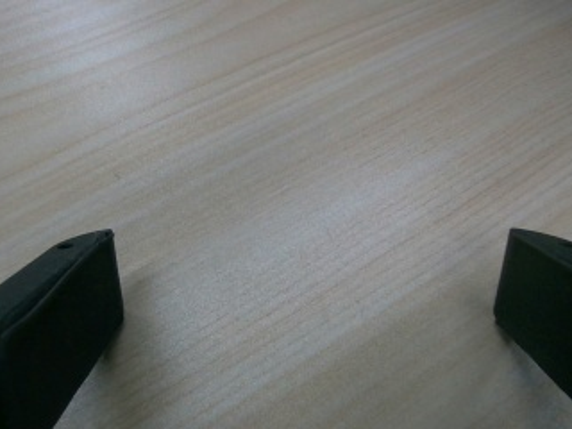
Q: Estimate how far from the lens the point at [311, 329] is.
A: ~9.7 cm
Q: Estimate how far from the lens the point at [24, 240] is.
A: ~10.5 cm
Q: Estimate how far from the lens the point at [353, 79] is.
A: ~13.6 cm
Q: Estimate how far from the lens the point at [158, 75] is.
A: ~13.4 cm
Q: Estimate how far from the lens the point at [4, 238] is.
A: ~10.4 cm
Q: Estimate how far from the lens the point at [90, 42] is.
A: ~14.1 cm
